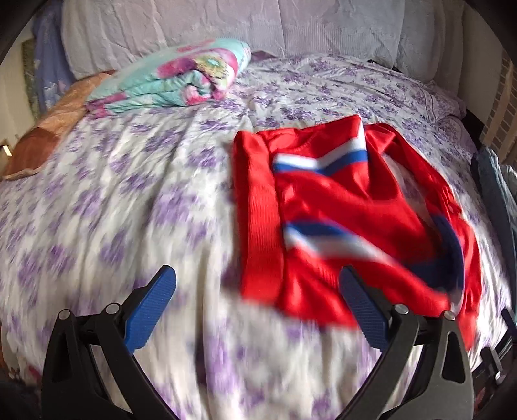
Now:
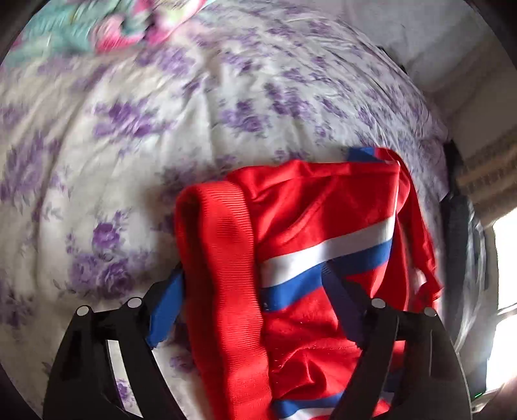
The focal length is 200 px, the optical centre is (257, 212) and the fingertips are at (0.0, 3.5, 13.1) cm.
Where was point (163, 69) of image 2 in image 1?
[226, 109]
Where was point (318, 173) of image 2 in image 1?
[306, 131]
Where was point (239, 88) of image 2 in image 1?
[266, 112]
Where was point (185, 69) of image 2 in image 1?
[237, 108]
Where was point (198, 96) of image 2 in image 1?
[245, 117]
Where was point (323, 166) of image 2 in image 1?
[309, 128]
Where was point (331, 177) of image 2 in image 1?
[314, 131]
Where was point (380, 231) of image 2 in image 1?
[349, 145]
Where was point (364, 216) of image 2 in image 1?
[336, 140]
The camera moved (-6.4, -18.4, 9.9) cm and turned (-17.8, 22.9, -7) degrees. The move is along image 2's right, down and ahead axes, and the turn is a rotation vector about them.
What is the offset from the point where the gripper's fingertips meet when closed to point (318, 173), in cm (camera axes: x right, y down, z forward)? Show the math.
Same point in image 1: (306, 131)
Lens distortion: too large to triangulate
Estimated depth: about 15.9 cm
Right of the camera: about 5.1 cm
Down from the camera: about -3.2 cm
From the fingertips = (right, down, depth) - fingertips = (5.1, -3.2, 15.9) - (0.0, 3.5, 13.1) = (5.1, -6.7, 2.8) cm
Is that point where the fingertips would close? no
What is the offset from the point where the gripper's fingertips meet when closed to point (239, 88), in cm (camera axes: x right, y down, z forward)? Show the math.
Same point in image 1: (266, 112)
Lens distortion: large, but it has little effect on this depth
With the camera's turn undone = (266, 112) rotated by (17.8, -22.9, 7) degrees = (195, 3)
Parallax in y = 3 - 88 = -85 px
Pixels from centre = 3 - 212 = -209 px
Depth = (focal length * move down - pixels from centre * move ahead) / parallax = (200 * (-18.4) - (-209) * 9.9) / (-85) = (-3680 - (-2069.1)) / (-85) = -1610.9 / (-85) = 19.0 cm
Right of the camera: about -1.9 cm
Down from the camera: about -13.8 cm
From the fingertips = (right, down, depth) - fingertips = (-1.9, -13.8, 19.0) - (0.0, 3.5, 13.1) = (-1.9, -17.3, 5.9) cm
Is that point where the fingertips would close? no
